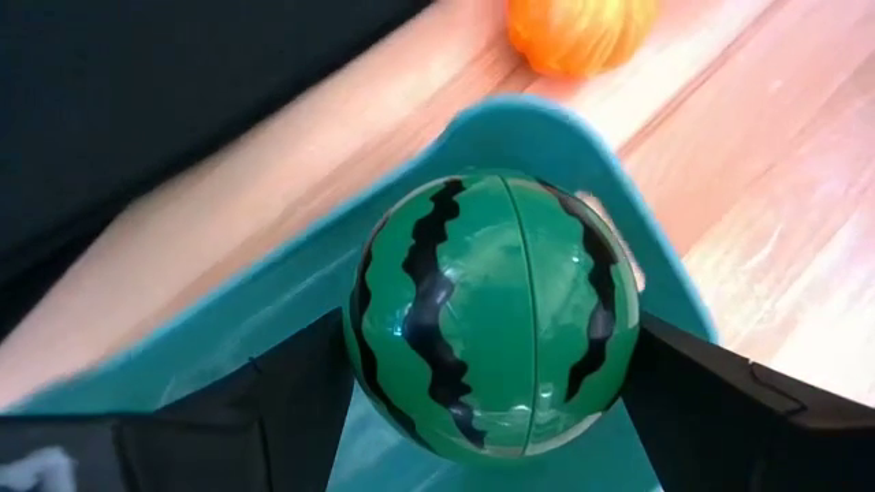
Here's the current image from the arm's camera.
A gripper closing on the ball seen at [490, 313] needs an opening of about 5.0 cm.
